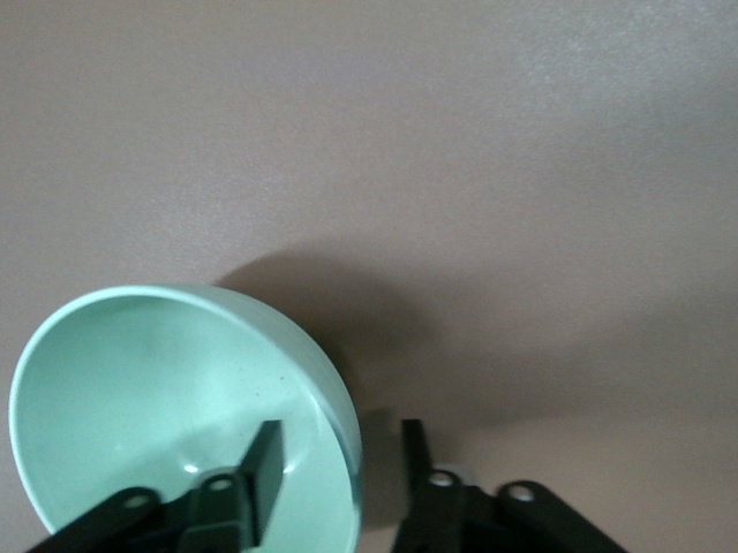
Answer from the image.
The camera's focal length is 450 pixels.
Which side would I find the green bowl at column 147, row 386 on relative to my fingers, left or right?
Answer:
left
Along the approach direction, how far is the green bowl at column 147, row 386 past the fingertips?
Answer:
3.0 cm
